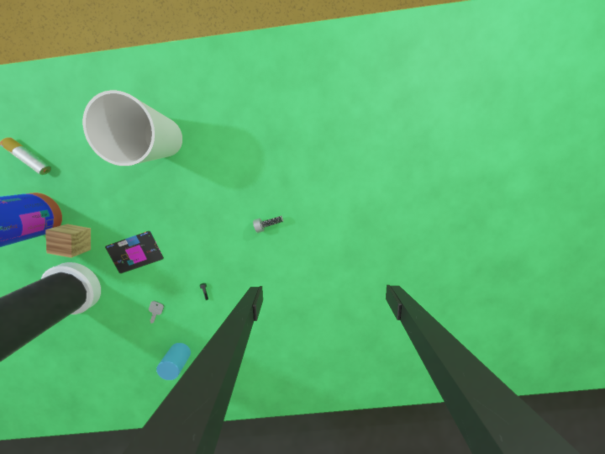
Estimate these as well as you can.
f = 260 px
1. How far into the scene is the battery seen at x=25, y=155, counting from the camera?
396 mm.
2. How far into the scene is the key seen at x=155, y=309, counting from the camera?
472 mm.
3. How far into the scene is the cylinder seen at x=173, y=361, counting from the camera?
448 mm.
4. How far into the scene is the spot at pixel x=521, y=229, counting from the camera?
435 mm.
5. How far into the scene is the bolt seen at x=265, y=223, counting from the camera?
419 mm.
